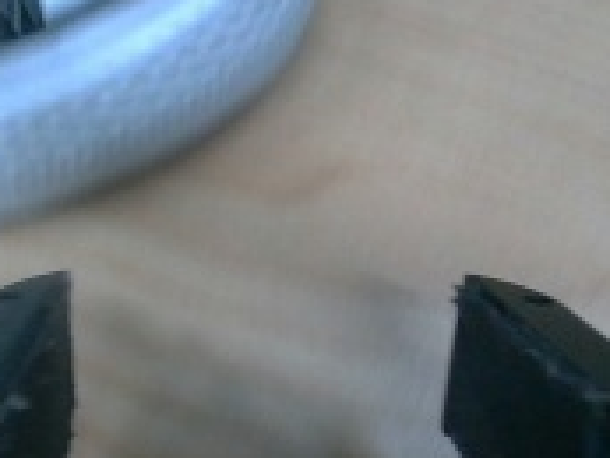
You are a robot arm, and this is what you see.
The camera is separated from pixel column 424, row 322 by 137 mm.
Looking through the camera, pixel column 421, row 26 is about 171 mm away.
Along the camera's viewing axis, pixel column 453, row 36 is 171 mm out.
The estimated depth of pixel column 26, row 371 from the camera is 73 mm.
